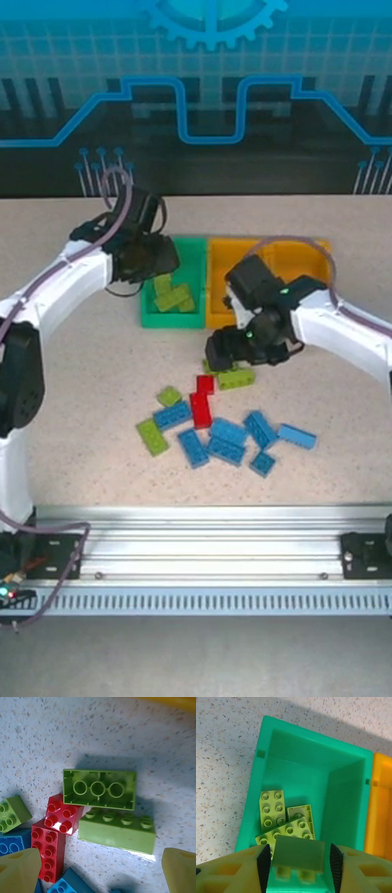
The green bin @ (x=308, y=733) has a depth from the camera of 149 mm.
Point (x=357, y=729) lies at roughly 263 mm from the camera.
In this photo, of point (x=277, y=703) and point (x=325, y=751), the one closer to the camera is point (x=325, y=751).
